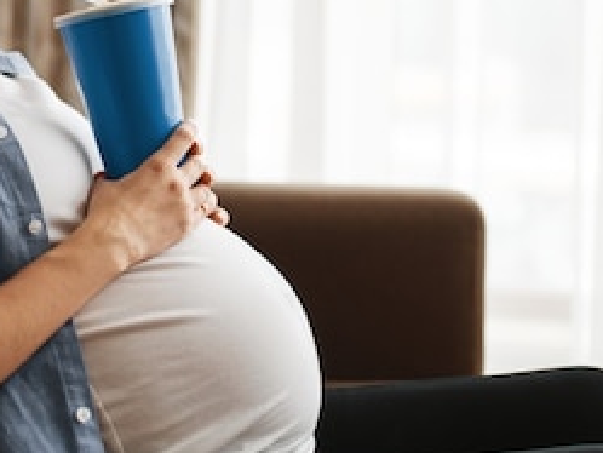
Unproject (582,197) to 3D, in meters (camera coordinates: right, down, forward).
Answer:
(0.51, -0.06, 2.31)

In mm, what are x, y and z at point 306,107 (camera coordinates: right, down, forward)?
(9, -228, 2372)

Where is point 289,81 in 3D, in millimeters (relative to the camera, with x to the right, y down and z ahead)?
(-24, -284, 2400)

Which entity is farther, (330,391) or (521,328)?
(521,328)

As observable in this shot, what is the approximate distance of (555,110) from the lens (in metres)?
2.36

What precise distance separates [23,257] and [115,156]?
0.48ft

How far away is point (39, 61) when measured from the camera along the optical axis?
2353mm

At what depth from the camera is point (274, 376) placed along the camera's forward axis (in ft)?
3.66

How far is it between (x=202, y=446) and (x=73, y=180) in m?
0.27

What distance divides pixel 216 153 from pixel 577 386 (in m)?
1.19

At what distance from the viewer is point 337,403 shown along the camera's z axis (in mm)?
1349

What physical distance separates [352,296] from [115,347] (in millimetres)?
613

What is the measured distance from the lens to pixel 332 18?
7.70ft

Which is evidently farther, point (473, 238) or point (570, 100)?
point (570, 100)

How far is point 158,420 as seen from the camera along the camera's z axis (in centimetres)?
105

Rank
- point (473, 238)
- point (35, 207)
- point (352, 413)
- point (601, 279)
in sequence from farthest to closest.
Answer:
point (601, 279) → point (473, 238) → point (352, 413) → point (35, 207)

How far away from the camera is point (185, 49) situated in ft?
7.60

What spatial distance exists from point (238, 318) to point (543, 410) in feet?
1.29

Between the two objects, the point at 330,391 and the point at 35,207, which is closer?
the point at 35,207

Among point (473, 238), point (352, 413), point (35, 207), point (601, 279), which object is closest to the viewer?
point (35, 207)

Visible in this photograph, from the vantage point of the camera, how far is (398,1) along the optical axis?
7.72ft

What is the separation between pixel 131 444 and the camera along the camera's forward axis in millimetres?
1046

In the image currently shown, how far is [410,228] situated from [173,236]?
57cm
